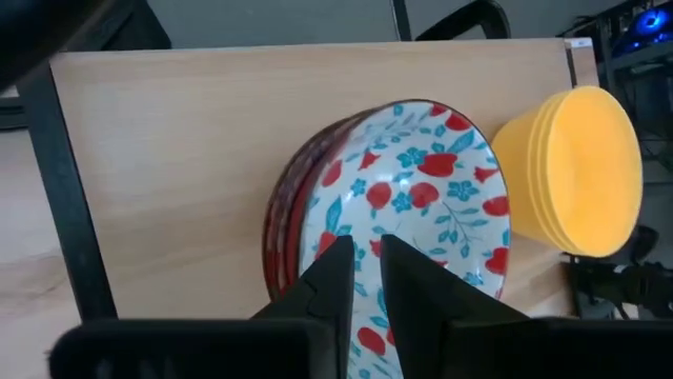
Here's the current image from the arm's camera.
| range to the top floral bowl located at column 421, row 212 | 182 mm |
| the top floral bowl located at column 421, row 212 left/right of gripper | right |
